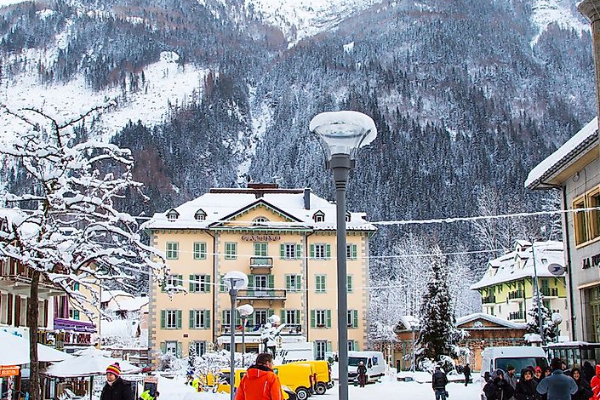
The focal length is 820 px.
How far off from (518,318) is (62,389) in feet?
147

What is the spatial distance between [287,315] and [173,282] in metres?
48.5

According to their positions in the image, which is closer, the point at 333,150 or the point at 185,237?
the point at 333,150

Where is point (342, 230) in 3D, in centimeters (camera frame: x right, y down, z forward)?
(52, 37, 1005)

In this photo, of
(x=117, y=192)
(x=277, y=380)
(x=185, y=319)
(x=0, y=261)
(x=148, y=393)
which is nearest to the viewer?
(x=277, y=380)

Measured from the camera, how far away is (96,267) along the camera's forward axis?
16394 mm

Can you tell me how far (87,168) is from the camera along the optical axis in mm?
15851

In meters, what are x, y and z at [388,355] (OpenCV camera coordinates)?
(8.03, 14.07, 74.14)

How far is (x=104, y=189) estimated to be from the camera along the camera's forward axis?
15.1 meters

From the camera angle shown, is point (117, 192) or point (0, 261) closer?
point (117, 192)

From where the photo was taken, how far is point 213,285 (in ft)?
214

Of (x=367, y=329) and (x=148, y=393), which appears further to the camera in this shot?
(x=367, y=329)

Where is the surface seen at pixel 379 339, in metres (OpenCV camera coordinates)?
(7.31, 12.82, 75.39)

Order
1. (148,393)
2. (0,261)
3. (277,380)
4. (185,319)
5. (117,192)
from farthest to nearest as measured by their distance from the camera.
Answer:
(185,319) → (0,261) → (148,393) → (117,192) → (277,380)

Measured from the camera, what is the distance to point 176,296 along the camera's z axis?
207 ft

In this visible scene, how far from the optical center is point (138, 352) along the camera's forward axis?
248 feet

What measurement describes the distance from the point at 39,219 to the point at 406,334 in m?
52.9

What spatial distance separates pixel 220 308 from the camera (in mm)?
65529

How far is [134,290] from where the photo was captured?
1619 centimetres

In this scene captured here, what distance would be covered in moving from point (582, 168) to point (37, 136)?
61.1ft

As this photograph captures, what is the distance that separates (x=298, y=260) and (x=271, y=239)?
2.77m

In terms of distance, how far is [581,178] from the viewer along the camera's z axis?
2712 centimetres

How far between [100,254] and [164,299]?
5168cm
